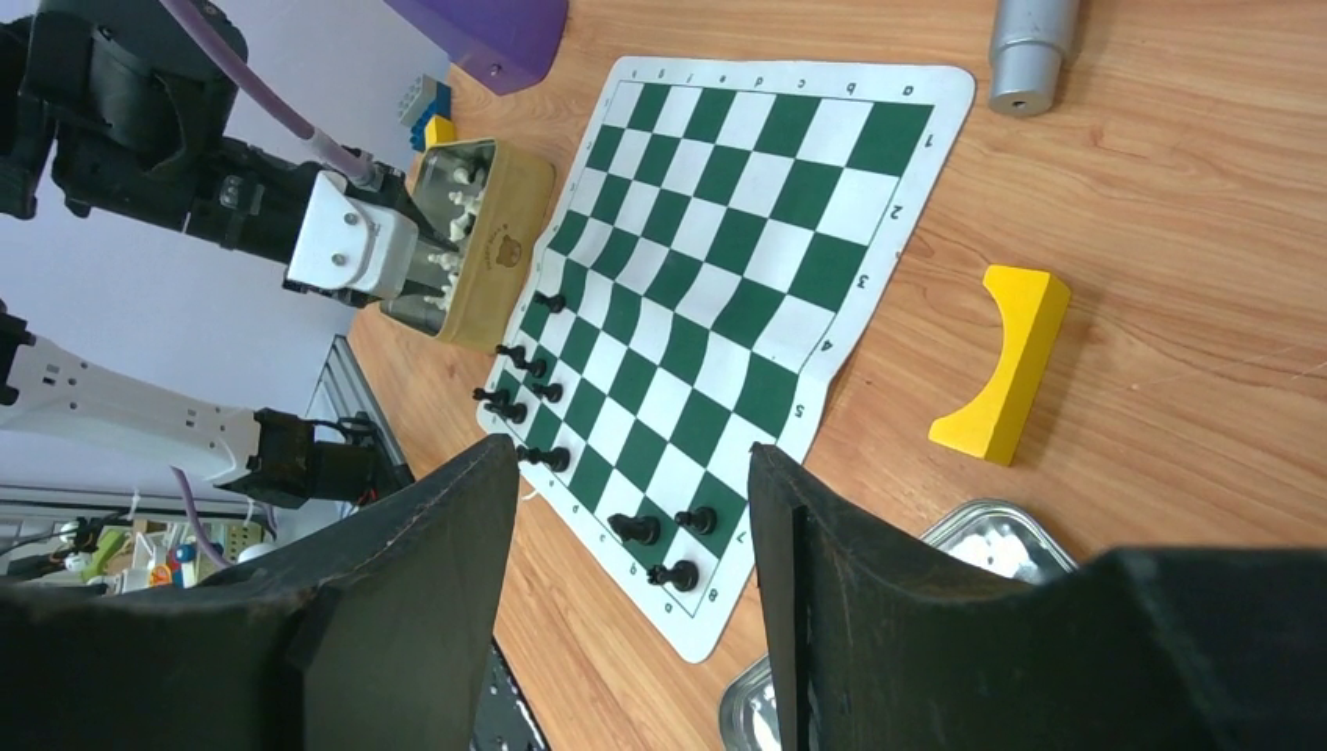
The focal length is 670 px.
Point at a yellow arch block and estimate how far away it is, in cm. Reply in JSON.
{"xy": [978, 431], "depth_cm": 25.6}
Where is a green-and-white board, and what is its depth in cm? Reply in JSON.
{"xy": [753, 176], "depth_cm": 41.1}
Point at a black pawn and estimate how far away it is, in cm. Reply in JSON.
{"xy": [684, 574], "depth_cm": 37.3}
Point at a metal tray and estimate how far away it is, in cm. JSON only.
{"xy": [988, 532], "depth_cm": 26.4}
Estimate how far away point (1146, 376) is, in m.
0.242
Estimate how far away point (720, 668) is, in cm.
35.2
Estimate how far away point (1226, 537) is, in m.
0.217
